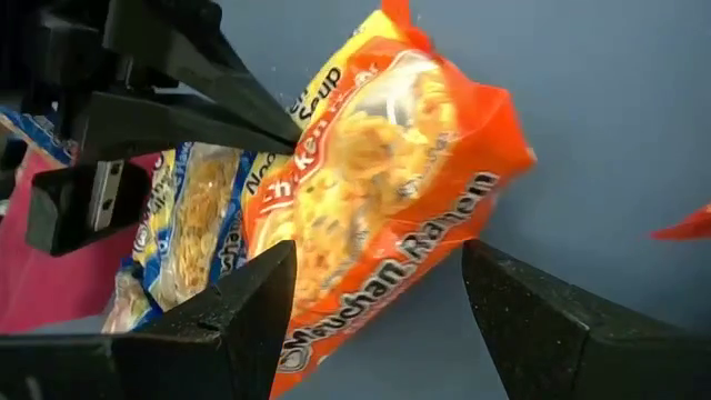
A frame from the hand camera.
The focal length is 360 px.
Q: how much do i slide the jaws over and up or down so they're lined up on the blue-trimmed Maruchan packet at x=33, y=127
Use a full sentence.
A: The planar move that aligns the end effector with the blue-trimmed Maruchan packet at x=33, y=127 is 8.3 inches to the left and 0.7 inches up.
Q: how much do i slide the jaws over and up or down so they're lined up on the orange-trim chicken packet at x=411, y=153
Use a full sentence.
A: The planar move that aligns the end effector with the orange-trim chicken packet at x=411, y=153 is 0.3 inches to the right and 1.2 inches up.
Q: How far into the scene is the blue-trimmed Maruchan packet at x=33, y=127, counting from the camera? Use a full sentence.
A: The distance between the lens and the blue-trimmed Maruchan packet at x=33, y=127 is 8.9 inches.
Q: What's the approach-axis offset to the orange-trim chicken packet at x=411, y=153 from the fingertips? Use a full sentence.
A: In the pointing direction, the distance still to close between the jaws and the orange-trim chicken packet at x=411, y=153 is 0.4 inches.
